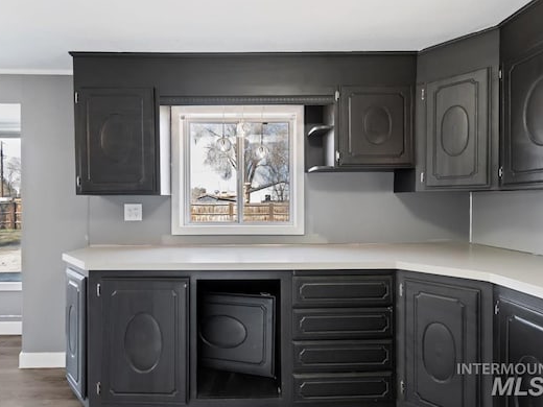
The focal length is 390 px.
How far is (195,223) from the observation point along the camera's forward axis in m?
2.91

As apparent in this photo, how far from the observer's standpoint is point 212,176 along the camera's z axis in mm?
2959

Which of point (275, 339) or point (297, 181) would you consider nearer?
point (275, 339)

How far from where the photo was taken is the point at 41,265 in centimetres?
278

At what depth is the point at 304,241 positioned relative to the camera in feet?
9.47

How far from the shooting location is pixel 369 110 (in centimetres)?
251

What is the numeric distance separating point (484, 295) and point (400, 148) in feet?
3.41

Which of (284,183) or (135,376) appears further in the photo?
(284,183)

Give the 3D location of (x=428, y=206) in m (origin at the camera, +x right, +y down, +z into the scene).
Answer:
(1.16, 0.02, 2.94)

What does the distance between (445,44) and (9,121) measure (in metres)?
3.51

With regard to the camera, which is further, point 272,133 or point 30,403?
point 272,133

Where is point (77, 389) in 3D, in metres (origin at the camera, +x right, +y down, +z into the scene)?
(-1.12, 1.08, 2.18)

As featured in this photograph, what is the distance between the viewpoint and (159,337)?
2.09 meters

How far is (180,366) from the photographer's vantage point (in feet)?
6.92

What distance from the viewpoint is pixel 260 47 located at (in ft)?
7.91

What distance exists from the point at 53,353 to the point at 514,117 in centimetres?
335

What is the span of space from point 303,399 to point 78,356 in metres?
1.29

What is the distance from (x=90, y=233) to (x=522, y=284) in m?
2.63

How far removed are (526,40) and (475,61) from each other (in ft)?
1.03

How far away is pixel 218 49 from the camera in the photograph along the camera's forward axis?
95.2 inches

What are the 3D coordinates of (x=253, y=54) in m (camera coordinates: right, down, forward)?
(-0.12, -0.95, 2.48)
